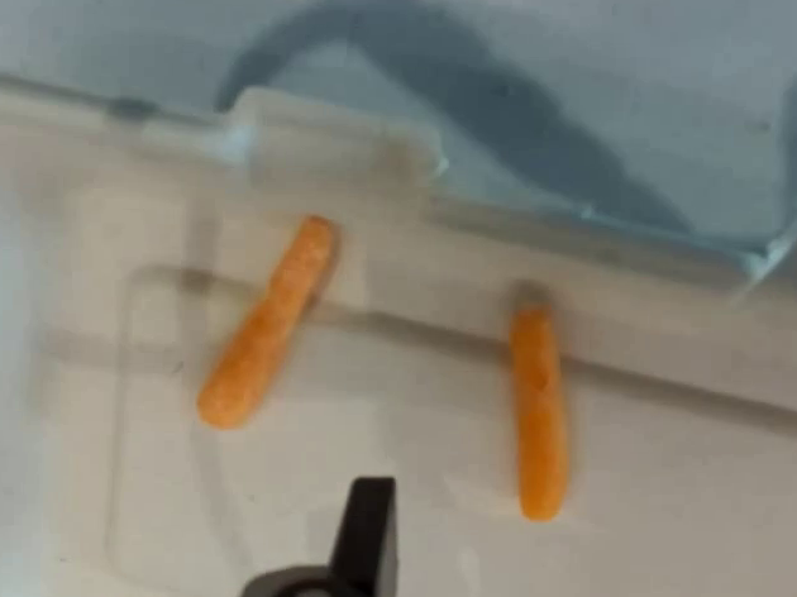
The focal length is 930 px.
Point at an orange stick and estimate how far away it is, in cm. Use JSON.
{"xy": [253, 356], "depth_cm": 17.4}
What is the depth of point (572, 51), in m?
0.16
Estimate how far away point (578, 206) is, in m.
0.17
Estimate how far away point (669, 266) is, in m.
0.15
